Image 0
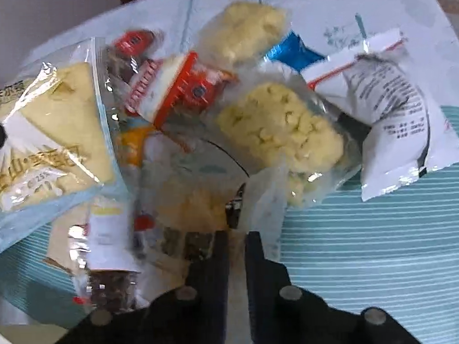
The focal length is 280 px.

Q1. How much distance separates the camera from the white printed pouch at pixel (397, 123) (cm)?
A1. 13.2 cm

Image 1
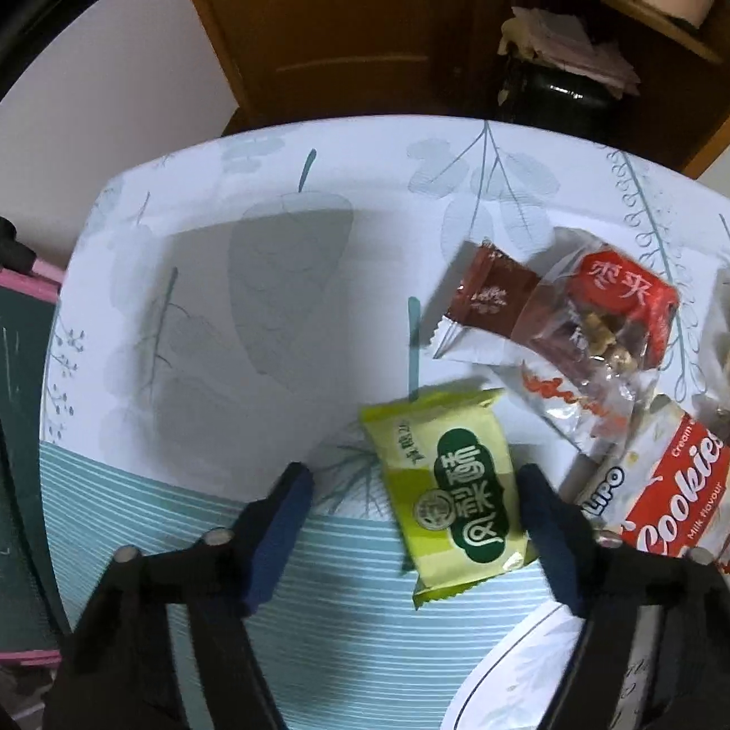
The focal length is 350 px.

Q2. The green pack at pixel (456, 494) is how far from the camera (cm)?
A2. 10.1 cm

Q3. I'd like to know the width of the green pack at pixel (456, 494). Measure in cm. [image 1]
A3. 4.0 cm

